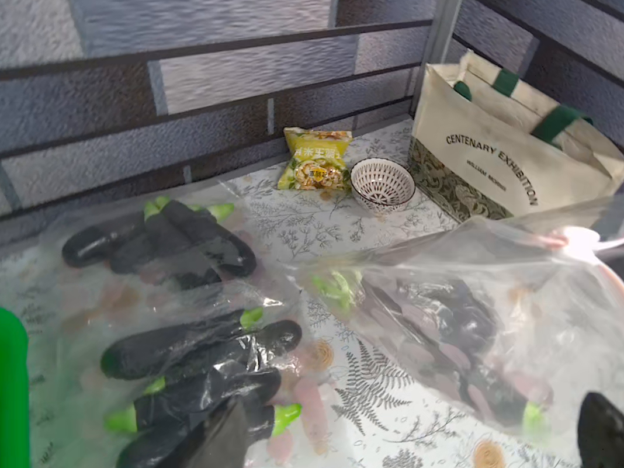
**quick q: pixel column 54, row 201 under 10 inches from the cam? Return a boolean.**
false

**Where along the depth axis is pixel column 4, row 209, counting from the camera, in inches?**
It's 24 inches away.

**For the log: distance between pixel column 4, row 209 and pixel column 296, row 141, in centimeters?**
I'd say 39 centimeters.

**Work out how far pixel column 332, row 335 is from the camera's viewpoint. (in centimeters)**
About 55 centimeters from the camera.

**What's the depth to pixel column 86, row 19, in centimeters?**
It's roughly 50 centimeters from the lens.

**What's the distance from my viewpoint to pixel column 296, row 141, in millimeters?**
Somewhere near 719 millimeters.

